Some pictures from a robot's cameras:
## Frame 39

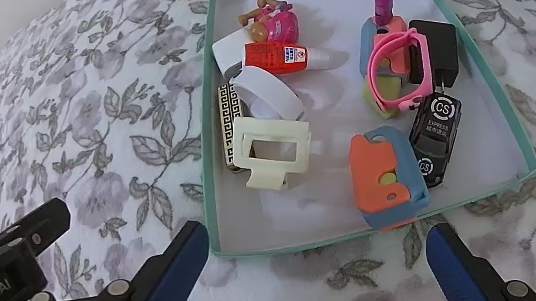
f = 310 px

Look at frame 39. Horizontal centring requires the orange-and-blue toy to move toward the left.
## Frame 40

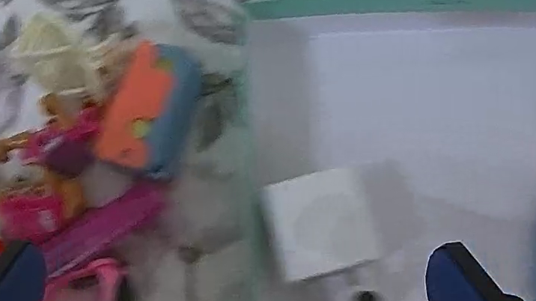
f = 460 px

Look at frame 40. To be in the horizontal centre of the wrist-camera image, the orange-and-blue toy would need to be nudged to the right.
